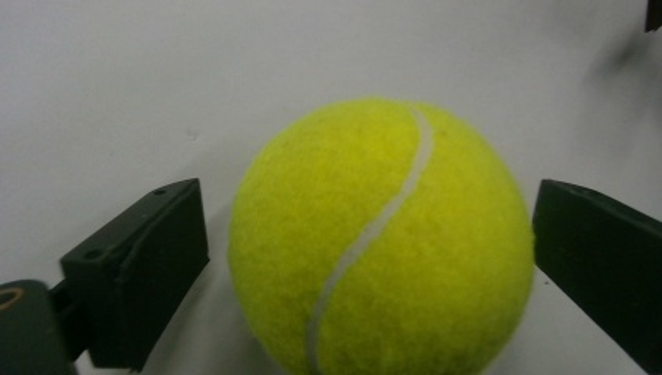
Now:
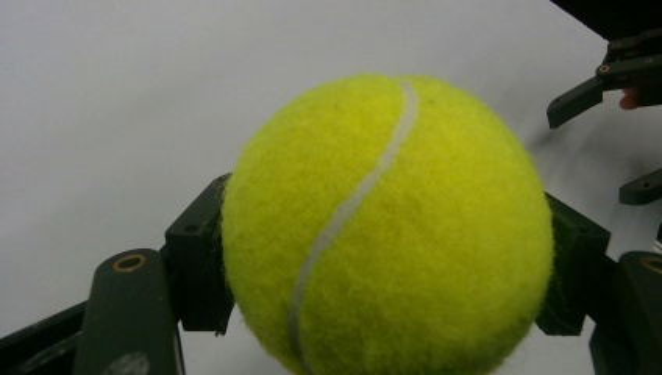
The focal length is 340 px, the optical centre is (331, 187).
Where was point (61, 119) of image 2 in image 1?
out of view
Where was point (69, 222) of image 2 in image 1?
out of view
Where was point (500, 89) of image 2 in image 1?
out of view
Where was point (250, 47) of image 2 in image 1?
out of view
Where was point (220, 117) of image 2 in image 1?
[79, 28]
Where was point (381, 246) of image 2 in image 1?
moved
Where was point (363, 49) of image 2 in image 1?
out of view
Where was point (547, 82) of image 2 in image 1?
out of view
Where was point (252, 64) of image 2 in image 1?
out of view
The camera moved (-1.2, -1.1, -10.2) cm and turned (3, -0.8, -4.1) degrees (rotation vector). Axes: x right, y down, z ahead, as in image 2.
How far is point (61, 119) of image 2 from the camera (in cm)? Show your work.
Match in image 1: out of view, so can't triangulate
Depth by eye ≈ 20.7 cm
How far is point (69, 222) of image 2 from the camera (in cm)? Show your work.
Match in image 1: out of view, so can't triangulate
Depth by eye ≈ 18.4 cm
